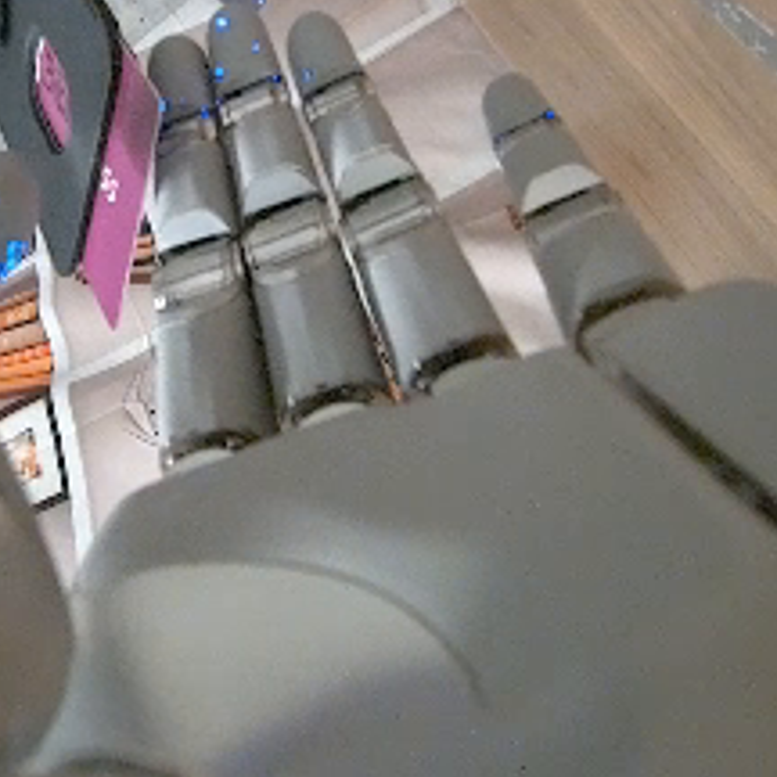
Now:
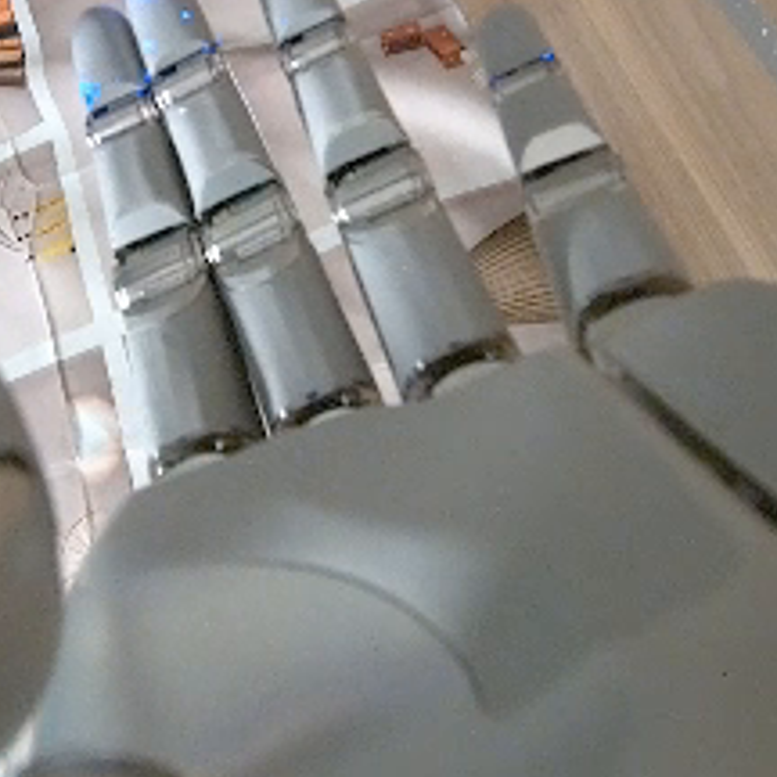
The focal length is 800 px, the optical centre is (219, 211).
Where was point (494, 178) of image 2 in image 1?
hidden
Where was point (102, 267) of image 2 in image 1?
hidden
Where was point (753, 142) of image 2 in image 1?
out of view
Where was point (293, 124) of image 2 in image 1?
hidden
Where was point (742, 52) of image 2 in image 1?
out of view
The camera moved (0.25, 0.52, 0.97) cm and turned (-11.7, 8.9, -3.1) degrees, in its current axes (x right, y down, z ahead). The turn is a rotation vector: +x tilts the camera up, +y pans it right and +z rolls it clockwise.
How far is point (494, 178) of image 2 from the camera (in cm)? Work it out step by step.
In image 1: hidden, so can't triangulate
Estimated depth ≈ 58.0 cm
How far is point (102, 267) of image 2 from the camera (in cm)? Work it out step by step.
In image 1: hidden, so can't triangulate
Estimated depth ≈ 63.6 cm
